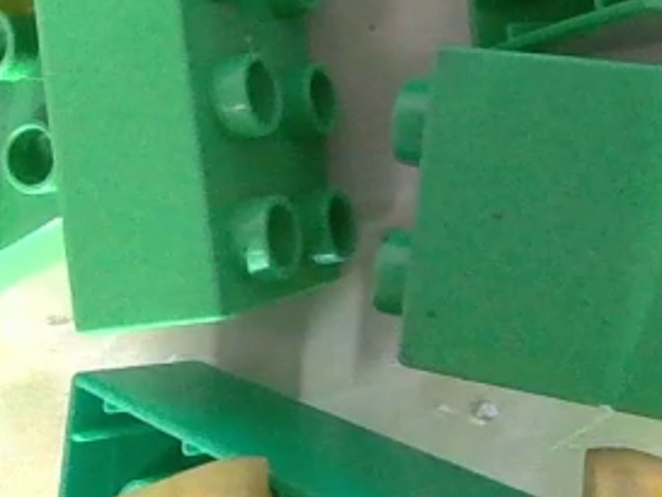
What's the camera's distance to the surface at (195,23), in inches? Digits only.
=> 4.0
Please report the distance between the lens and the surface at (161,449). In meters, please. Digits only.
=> 0.125
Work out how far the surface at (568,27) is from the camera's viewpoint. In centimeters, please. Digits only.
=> 9.2
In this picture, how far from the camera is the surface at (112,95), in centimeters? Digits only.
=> 10.4
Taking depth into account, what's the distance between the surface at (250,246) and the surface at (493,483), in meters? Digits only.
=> 0.035
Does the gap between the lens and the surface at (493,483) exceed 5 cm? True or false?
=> true
